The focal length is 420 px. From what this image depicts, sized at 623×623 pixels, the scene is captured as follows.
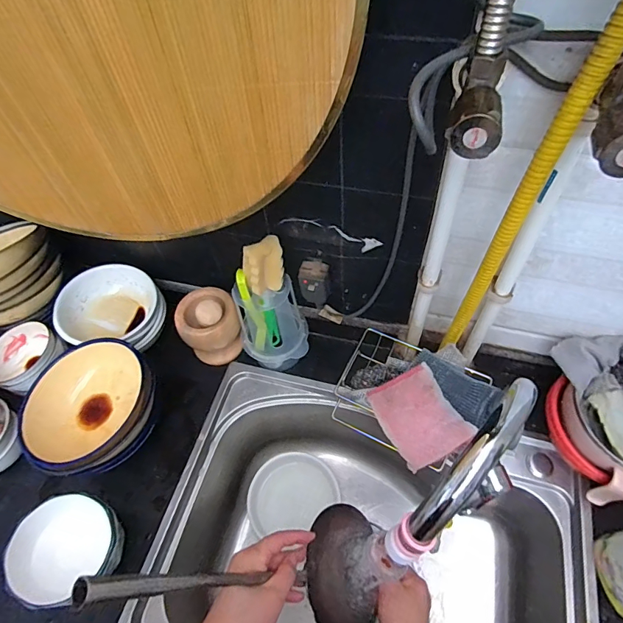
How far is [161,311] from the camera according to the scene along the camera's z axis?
734 millimetres

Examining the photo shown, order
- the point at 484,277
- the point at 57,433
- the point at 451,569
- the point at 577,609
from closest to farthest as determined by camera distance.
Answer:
the point at 484,277 < the point at 577,609 < the point at 57,433 < the point at 451,569

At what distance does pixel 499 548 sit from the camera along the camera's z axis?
2.246 ft

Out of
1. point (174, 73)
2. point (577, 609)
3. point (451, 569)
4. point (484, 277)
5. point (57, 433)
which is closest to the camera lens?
point (174, 73)

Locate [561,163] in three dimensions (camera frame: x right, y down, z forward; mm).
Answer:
(222, -132, 368)

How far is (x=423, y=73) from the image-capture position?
0.876ft

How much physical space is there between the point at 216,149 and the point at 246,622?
41.4cm

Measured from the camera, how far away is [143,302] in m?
0.767

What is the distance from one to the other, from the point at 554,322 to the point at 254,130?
497 mm

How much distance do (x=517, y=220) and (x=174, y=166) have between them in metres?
0.317

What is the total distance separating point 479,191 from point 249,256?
0.940 feet

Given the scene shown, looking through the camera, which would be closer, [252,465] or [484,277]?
[484,277]

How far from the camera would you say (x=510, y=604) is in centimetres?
65.1

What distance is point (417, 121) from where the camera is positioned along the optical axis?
0.891 feet

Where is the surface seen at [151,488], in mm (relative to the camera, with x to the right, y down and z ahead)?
(-246, 273, 639)

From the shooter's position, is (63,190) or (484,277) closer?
(63,190)

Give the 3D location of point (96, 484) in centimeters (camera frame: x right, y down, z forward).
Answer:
(-32.6, 26.3, 63.0)

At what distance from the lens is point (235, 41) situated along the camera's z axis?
290mm

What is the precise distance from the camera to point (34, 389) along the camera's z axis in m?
0.616

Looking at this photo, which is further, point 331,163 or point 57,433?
point 57,433

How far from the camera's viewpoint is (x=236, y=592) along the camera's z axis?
37.0 cm

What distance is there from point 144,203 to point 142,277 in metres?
0.379

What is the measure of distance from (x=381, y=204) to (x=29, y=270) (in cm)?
55.6
